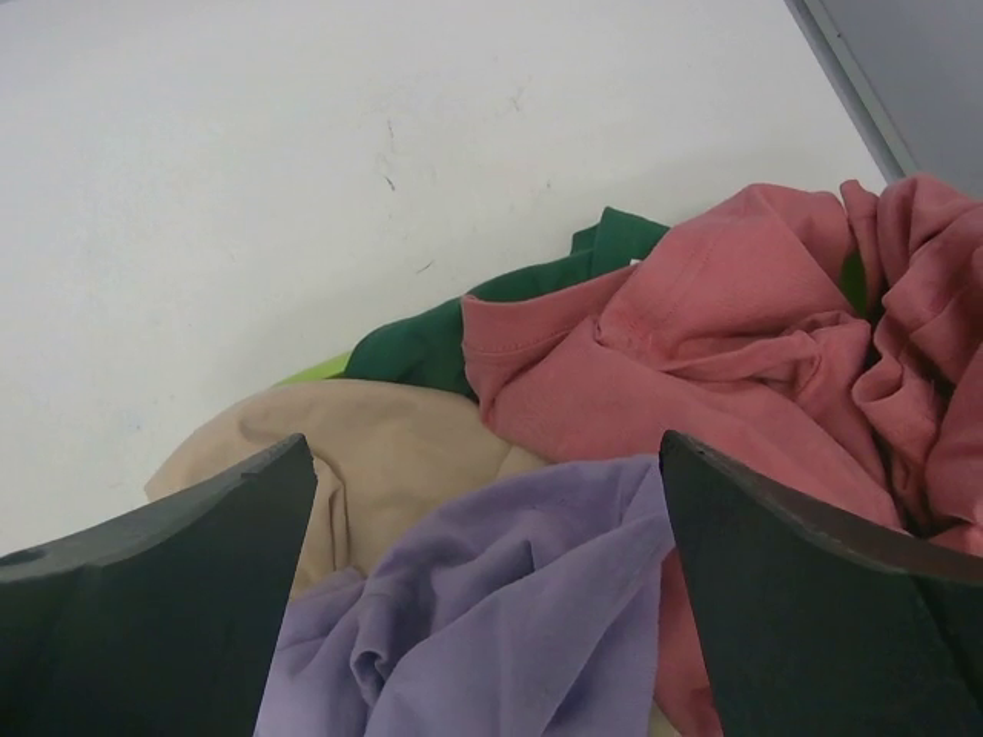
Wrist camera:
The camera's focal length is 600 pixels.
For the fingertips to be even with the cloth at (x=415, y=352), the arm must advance 0.12 m.
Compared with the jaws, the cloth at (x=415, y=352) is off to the left.
